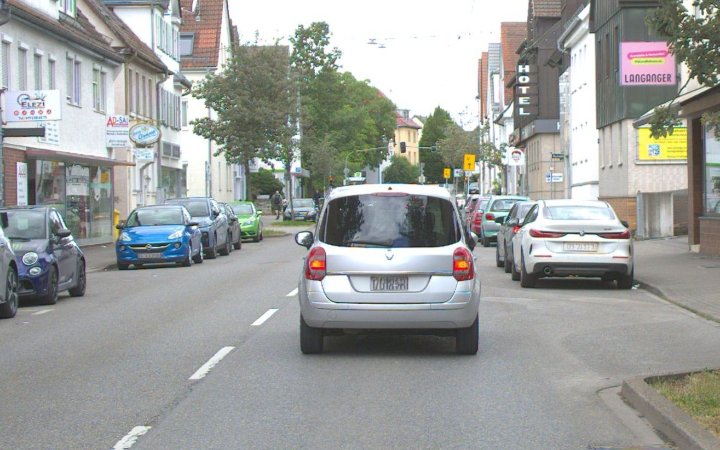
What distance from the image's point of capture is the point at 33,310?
82.4 ft

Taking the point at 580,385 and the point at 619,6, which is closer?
the point at 580,385

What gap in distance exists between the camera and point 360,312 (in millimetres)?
16379

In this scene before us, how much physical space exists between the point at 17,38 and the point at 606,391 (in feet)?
103

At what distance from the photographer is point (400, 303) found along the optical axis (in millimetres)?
16337

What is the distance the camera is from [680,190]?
178 ft

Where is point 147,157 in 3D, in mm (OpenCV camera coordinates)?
(-7128, -2243, 63256)

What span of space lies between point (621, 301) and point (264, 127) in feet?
151

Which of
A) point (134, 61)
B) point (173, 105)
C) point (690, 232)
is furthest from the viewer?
point (173, 105)

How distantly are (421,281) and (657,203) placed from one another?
35743 mm

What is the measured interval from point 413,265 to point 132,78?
4470 centimetres

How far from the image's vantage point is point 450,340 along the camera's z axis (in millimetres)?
17079

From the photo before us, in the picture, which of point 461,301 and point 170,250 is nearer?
point 461,301

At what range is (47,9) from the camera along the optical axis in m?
47.9

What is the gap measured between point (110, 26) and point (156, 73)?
387cm

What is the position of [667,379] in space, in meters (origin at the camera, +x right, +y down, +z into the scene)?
(2.56, 1.28, 15.57)

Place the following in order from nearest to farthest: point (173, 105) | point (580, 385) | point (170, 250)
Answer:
1. point (580, 385)
2. point (170, 250)
3. point (173, 105)

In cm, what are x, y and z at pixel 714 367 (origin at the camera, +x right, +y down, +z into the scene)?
(316, 126, 1663)

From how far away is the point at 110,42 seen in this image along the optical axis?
56.7 meters

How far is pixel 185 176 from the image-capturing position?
73.9 meters

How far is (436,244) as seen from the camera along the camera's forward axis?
1643cm

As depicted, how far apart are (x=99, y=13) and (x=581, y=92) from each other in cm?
2141

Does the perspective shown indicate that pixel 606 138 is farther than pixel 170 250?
Yes
